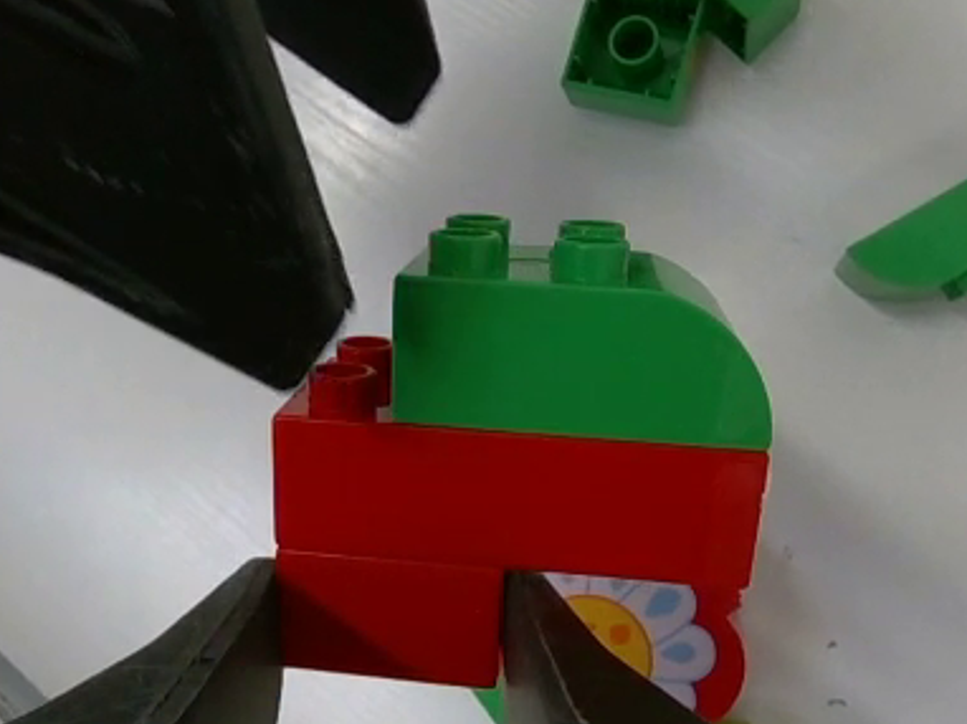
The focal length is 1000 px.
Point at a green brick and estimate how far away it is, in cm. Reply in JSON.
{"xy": [586, 337], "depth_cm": 12.1}
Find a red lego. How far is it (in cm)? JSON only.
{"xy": [411, 621], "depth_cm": 13.6}
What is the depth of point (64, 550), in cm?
34.5
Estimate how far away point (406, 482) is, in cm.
13.0
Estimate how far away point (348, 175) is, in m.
0.31
